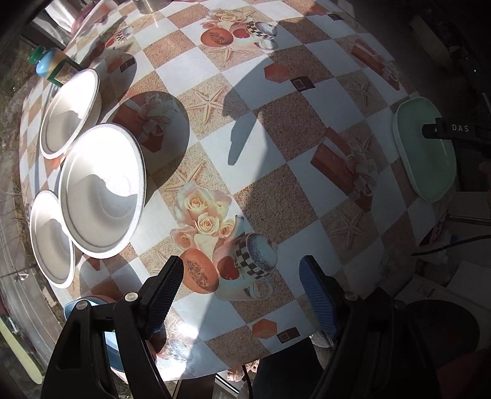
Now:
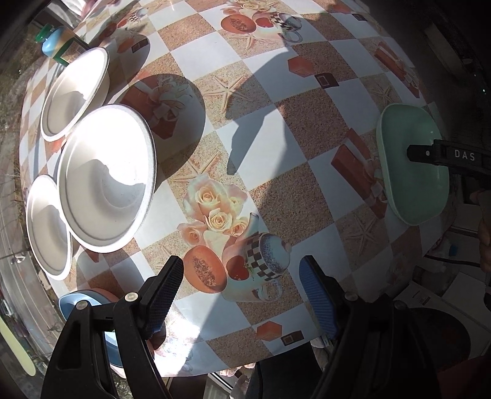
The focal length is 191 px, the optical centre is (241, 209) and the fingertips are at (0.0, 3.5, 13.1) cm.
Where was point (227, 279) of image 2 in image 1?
[219, 279]
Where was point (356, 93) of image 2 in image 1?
[333, 93]
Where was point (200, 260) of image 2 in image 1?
[193, 262]
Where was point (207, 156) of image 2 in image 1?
[193, 165]
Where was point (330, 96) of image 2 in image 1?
[306, 99]
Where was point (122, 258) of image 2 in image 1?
[121, 265]
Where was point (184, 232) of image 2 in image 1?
[176, 236]
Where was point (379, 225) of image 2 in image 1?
[366, 218]
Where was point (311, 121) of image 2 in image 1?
[288, 124]
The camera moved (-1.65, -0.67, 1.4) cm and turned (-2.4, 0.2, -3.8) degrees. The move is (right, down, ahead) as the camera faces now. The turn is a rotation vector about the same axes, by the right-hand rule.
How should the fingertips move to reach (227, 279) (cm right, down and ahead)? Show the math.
Match in image 1: (219, 279)
Lens distortion: small
Without the rotation = (219, 279) rotated by (2.4, -0.2, 3.8) degrees = (214, 268)
Disparity in x = 214 - 227 = -13 px
Pixels from centre = 214 - 241 = -27 px
Depth = (focal length × move right - pixels from centre × move ahead) / disparity = (191 × (-1.65) - (-27) × 1.4) / (-13) = (-315.15 - (-37.8)) / (-13) = -277.35 / (-13) = 21.3 cm
Right of the camera ≈ -1.7 cm
Down from the camera ≈ 8.3 cm
From the fingertips = (right, down, depth) - fingertips = (-1.7, 8.3, 21.3) - (0.0, 3.5, 13.1) = (-1.7, 4.8, 8.2) cm
If I closed now, would that point be between the fingertips? no
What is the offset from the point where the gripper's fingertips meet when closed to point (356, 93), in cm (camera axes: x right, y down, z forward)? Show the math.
Match in image 1: (333, 93)
Lens distortion: too large to triangulate
Estimated depth ≈ 18.3 cm
Right of the camera ≈ 15.1 cm
Down from the camera ≈ -15.3 cm
From the fingertips = (right, down, depth) - fingertips = (15.1, -15.3, 18.3) - (0.0, 3.5, 13.1) = (15.1, -18.8, 5.2) cm
If I closed now, would that point be between the fingertips? no
